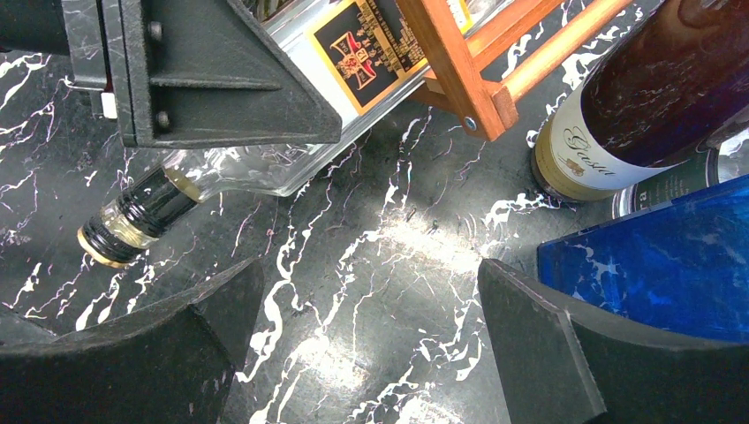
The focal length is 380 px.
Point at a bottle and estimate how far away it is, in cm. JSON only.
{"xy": [664, 90], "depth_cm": 17.6}
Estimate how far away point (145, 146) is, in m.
0.14
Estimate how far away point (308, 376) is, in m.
0.31
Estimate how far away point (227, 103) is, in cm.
15.2
